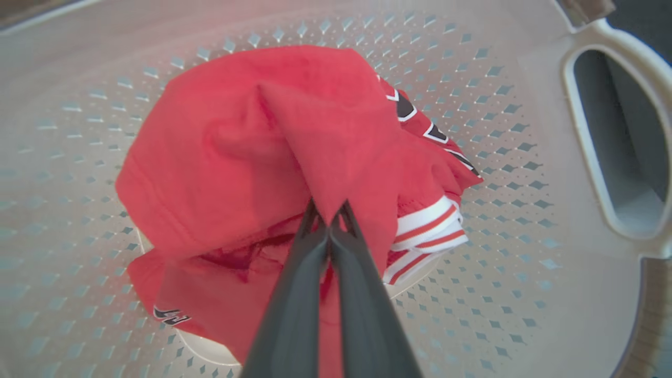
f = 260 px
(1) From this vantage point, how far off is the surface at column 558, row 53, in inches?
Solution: 4.8
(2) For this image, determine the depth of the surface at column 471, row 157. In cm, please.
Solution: 19.6
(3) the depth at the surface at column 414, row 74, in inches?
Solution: 7.2
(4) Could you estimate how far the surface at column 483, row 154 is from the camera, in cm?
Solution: 18.5
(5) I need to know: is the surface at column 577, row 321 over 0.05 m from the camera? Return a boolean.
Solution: True
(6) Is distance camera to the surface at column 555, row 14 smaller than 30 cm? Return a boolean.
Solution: True
